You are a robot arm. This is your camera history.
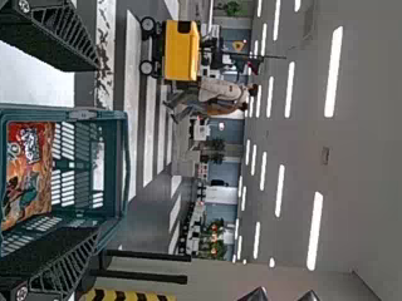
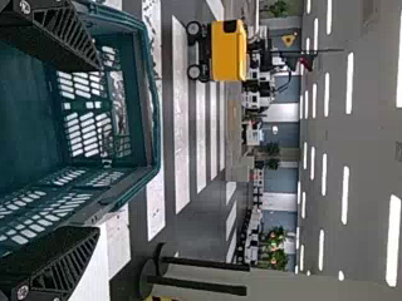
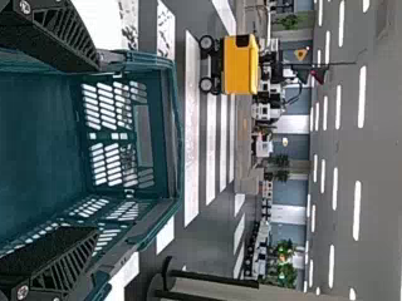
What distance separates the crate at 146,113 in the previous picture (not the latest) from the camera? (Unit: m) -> Looks like 0.37 metres.
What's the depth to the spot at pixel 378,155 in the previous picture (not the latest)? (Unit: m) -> It's 4.15 metres away.
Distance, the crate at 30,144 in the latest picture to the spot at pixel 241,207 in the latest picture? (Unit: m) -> Looks like 7.93 metres.
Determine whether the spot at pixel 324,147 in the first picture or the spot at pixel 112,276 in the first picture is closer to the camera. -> The spot at pixel 112,276 in the first picture sits closer.
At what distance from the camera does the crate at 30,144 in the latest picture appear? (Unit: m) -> Estimated at 0.32 metres.
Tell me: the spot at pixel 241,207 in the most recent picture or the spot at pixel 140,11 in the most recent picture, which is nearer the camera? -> The spot at pixel 140,11 in the most recent picture is closest.
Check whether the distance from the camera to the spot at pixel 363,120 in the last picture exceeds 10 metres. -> No.
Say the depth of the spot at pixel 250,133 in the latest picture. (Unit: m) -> Around 8.11 metres.
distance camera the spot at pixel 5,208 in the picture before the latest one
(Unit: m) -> Looks like 0.29 metres.
